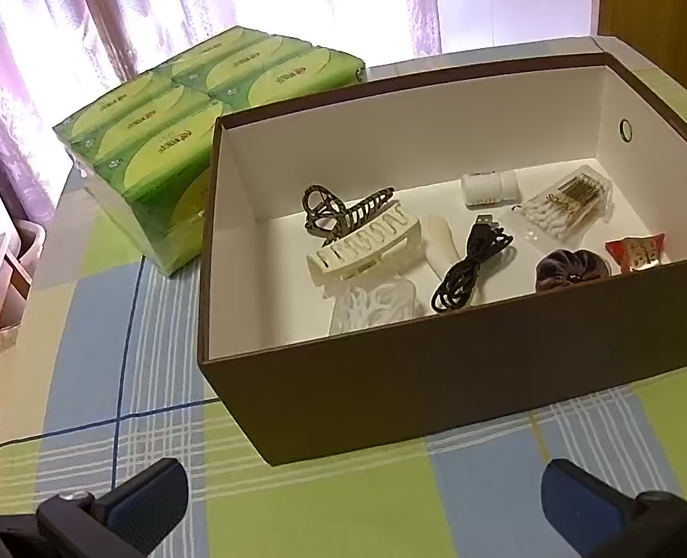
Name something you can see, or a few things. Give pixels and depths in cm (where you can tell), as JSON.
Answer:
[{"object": "red packet", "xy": [639, 251], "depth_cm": 36.4}, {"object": "dark brown box", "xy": [486, 371], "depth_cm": 28.3}, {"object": "dark scrunchie", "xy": [570, 270]}, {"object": "small white bottle", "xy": [490, 187], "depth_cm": 45.4}, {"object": "black USB cable", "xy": [471, 265]}]

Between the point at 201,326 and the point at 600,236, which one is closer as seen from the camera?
the point at 201,326

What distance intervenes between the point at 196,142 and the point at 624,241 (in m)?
0.359

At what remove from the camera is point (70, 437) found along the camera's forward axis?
1.216 ft

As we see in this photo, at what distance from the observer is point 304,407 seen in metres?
0.284

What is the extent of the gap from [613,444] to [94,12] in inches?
58.15

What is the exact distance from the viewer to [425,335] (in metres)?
0.252

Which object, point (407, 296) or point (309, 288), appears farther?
point (309, 288)

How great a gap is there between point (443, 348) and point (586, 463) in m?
0.130

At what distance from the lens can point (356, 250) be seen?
38.9 cm

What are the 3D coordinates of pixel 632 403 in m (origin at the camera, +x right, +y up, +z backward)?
(0.190, -0.079, -0.314)

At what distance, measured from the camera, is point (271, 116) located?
0.424 metres

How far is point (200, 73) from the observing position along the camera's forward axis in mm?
541

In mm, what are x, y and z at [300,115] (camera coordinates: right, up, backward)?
(-35, 133, -426)

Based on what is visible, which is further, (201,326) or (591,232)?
(591,232)

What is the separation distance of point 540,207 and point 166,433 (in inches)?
13.44

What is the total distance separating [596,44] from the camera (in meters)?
0.668

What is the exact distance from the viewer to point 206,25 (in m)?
1.356
